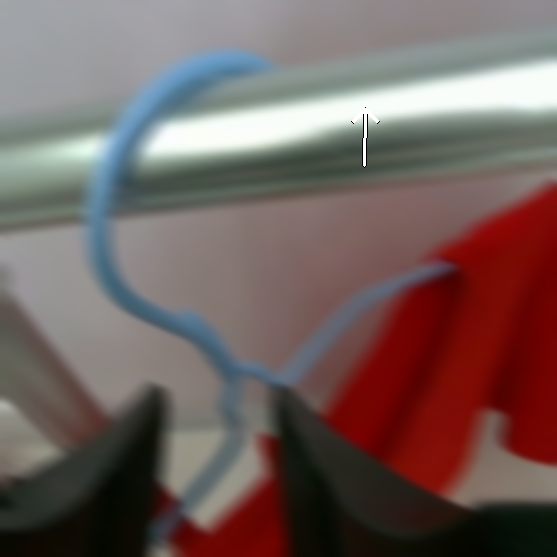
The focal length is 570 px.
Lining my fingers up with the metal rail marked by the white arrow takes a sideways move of 21 mm right.
